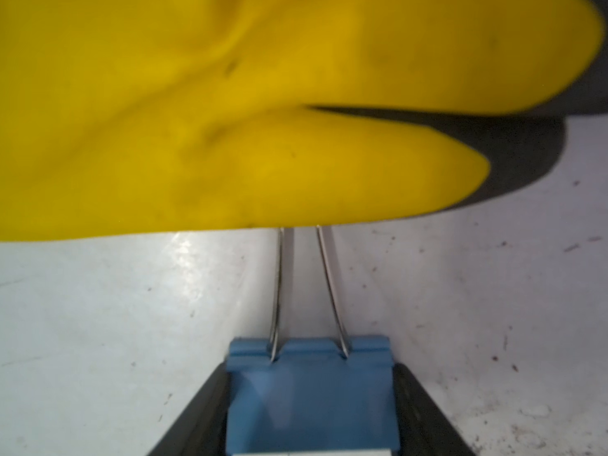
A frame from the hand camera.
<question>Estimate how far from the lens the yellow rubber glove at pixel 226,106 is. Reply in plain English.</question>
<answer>Looks like 0.045 meters.</answer>
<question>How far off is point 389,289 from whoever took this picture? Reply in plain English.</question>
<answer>Depth: 0.081 meters.</answer>
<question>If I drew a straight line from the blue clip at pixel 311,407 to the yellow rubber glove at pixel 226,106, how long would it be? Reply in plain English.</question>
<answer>Estimated: 0.081 meters.</answer>
